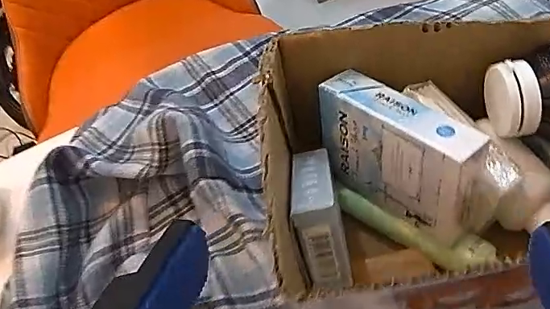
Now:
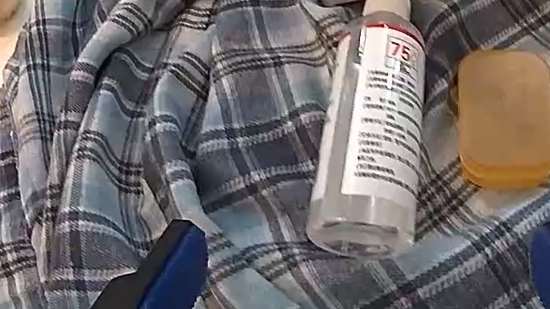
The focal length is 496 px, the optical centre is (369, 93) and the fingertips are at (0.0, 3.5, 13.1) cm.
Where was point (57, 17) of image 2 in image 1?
[39, 295]
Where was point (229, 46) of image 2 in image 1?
out of view
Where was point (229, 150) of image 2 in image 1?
out of view
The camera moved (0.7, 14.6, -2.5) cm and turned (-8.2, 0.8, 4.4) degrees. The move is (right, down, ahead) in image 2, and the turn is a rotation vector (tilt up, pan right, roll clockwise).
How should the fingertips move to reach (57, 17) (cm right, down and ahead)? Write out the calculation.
Same point in image 1: (39, 295)
Lens distortion: too large to triangulate
Depth ~ 26.0 cm
Right of the camera ~ -19.3 cm
Down from the camera ~ -4.7 cm
Offset = (right, down, depth) - fingertips = (-19.3, -4.7, 26.0) - (0.0, 3.5, 13.1) = (-19.3, -8.2, 12.9) cm
Between the fingers? no
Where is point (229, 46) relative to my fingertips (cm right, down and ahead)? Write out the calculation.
Same point in image 1: out of view, so can't triangulate
Depth ~ 23.6 cm
Right of the camera ~ -6.9 cm
Down from the camera ~ -2.3 cm
Offset = (right, down, depth) - fingertips = (-6.9, -2.3, 23.6) - (0.0, 3.5, 13.1) = (-6.9, -5.8, 10.5) cm
Between the fingers? no
